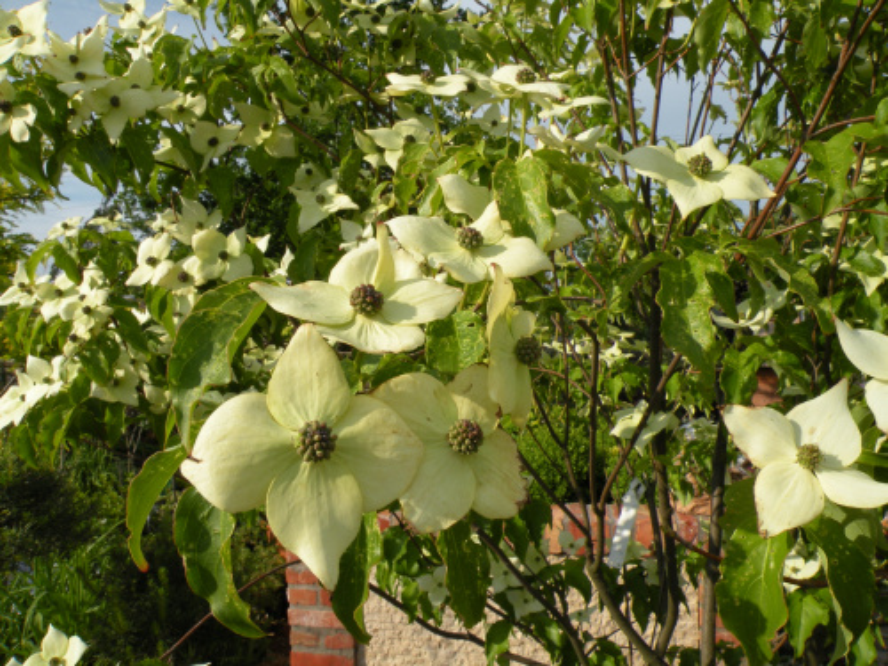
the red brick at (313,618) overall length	0.19 meters
